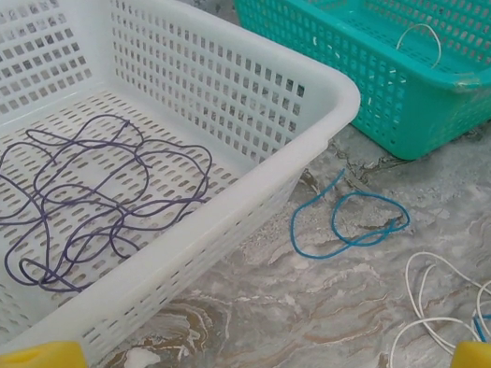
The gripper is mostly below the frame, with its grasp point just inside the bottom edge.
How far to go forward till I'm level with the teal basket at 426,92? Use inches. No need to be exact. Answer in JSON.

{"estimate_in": 8}

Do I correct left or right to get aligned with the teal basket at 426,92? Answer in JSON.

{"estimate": "right"}

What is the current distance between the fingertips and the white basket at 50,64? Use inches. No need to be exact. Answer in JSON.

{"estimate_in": 16}

